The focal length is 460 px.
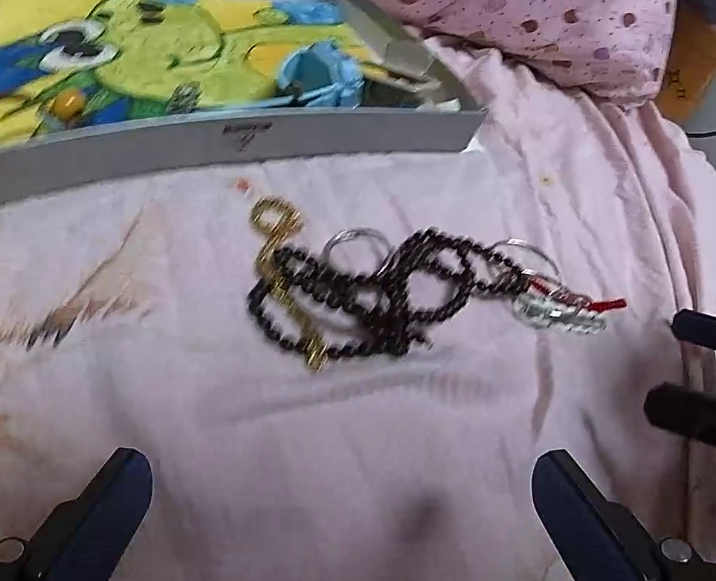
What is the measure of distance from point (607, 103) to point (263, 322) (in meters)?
0.513

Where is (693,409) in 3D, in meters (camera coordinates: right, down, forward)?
(0.127, 0.042, 0.134)

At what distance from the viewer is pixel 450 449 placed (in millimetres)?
149

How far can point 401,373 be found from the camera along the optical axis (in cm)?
16.4

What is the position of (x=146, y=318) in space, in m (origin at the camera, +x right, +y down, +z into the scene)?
(-0.073, 0.009, 0.146)

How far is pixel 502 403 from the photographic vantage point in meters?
0.169

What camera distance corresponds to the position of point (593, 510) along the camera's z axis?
0.244 ft

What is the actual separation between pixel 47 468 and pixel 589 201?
35.0 centimetres

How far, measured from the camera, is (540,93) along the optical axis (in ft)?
1.390

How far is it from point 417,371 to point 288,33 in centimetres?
30.1

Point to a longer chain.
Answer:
(287, 281)

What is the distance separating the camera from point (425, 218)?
231mm

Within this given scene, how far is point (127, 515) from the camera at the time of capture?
0.084 metres

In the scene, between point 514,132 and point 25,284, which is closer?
point 25,284

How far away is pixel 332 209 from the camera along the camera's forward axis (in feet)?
0.699

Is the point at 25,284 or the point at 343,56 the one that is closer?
the point at 25,284

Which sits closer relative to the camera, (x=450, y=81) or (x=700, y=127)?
(x=450, y=81)

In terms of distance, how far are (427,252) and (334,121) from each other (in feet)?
0.271
